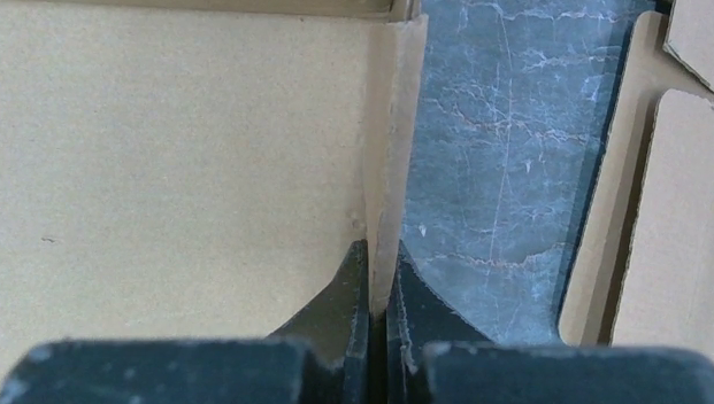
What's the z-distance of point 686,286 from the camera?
225 millimeters
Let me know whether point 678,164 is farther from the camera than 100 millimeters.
Yes
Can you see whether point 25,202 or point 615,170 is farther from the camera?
Point 615,170
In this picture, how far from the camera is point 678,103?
212 millimeters
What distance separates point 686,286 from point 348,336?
216 millimeters
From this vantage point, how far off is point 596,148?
227 millimeters
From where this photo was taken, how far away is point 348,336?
79 millimeters
